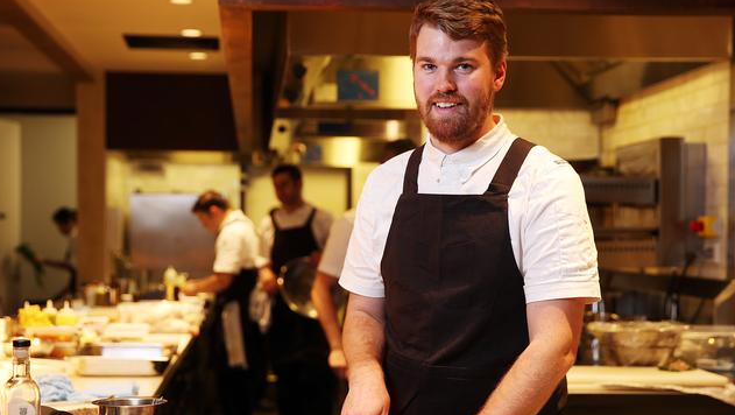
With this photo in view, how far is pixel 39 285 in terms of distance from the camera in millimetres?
13184

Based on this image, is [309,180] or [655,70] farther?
[309,180]

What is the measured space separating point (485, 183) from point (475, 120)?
14 centimetres

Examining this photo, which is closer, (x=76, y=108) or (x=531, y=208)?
(x=531, y=208)

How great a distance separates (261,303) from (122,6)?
222 centimetres

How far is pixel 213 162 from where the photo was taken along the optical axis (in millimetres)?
10355

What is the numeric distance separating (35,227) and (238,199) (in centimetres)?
471

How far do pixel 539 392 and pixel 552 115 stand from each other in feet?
13.2

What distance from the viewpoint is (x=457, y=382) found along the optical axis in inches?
93.1

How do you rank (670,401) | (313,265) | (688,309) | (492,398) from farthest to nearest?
1. (313,265)
2. (688,309)
3. (670,401)
4. (492,398)

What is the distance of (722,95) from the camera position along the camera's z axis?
16.7 ft

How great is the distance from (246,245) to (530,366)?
18.5 ft

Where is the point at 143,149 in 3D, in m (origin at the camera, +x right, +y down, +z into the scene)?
(-1.91, -0.49, 9.42)

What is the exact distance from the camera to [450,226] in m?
2.39

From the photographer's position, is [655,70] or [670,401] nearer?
[670,401]

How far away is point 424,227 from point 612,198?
310cm

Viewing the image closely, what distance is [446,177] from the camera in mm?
2439

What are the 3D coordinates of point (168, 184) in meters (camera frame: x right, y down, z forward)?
(-1.90, -0.22, 10.56)

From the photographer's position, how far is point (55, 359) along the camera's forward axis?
13.0 ft

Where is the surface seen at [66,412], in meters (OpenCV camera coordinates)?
(-0.67, 0.46, 2.48)

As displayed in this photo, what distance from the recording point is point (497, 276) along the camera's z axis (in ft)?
7.61

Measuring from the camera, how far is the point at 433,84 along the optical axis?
7.61 feet

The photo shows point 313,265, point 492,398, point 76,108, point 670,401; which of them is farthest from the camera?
point 76,108
